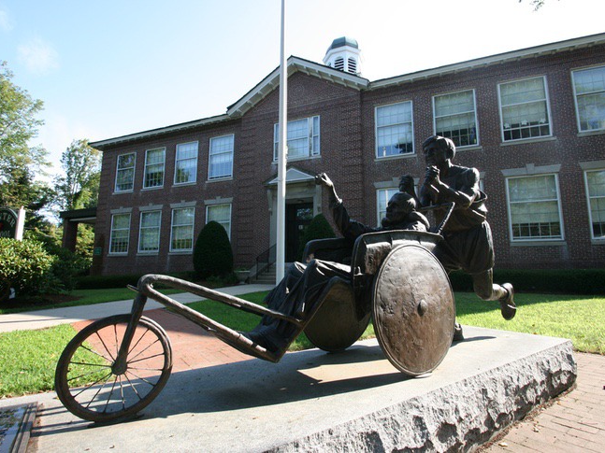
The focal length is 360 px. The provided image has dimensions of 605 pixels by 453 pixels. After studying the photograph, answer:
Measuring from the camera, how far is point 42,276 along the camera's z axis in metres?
11.2

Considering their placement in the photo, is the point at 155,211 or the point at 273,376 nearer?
the point at 273,376

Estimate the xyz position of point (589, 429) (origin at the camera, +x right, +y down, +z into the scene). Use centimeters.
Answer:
(222, 157, 267)

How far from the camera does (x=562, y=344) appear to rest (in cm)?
354

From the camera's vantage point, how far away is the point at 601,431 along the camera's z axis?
2.63 m

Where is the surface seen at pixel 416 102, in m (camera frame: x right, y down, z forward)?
(5.01, -5.45, 15.42)

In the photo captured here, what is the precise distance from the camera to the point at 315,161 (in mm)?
16909

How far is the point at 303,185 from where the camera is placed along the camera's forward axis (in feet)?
55.1

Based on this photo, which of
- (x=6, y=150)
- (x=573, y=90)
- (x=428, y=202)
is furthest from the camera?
(x=6, y=150)

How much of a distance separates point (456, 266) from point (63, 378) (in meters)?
3.56

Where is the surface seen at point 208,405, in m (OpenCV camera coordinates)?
(-0.61, 1.17, 2.34)

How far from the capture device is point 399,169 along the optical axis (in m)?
15.3

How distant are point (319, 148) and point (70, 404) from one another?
623 inches

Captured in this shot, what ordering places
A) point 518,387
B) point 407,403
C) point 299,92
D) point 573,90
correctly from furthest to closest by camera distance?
point 299,92 > point 573,90 > point 518,387 > point 407,403

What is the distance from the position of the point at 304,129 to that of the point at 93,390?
52.6 ft

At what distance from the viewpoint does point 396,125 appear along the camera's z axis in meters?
15.8

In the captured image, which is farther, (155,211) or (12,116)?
(12,116)

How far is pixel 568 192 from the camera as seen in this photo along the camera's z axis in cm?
1255

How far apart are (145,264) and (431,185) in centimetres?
2026

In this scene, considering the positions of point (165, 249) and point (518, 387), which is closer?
point (518, 387)

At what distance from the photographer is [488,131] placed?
551 inches

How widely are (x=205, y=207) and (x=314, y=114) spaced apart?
305 inches

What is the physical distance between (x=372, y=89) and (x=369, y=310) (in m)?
15.4
